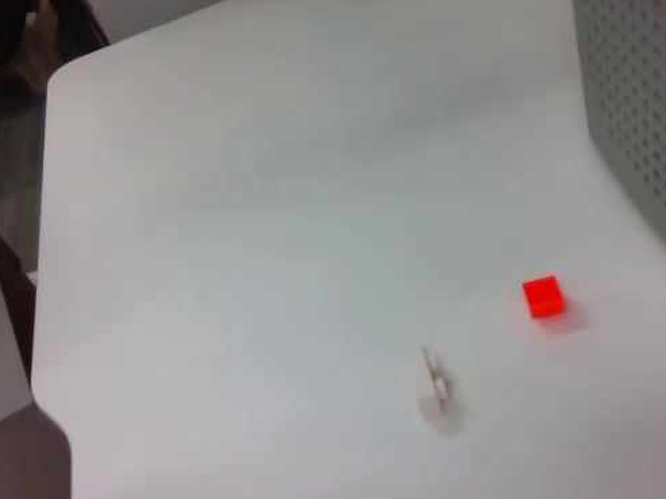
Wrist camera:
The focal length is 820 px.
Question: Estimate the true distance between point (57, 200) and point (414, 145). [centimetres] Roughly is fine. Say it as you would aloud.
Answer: Twenty-six centimetres

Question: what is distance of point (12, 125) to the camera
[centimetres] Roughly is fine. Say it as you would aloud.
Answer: Two hundred sixty-two centimetres

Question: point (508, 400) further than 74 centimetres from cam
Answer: No

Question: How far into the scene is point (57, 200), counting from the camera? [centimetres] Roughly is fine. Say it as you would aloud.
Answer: Fifty-nine centimetres

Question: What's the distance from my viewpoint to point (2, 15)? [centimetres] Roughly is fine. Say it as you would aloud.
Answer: Two hundred forty-one centimetres

